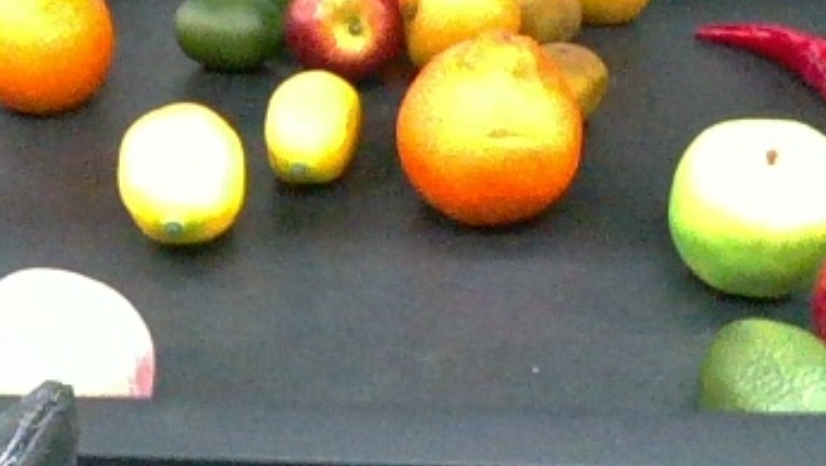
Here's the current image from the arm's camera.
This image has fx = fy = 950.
### To list the lemon after the large orange near 492,125 when naming things across the image from one edge to the other, which edge, left or right, do you begin at?
right

### To tap the lemon on the edge farthest from the gripper, which edge should the gripper aim for, right or left as seen by the camera?
left

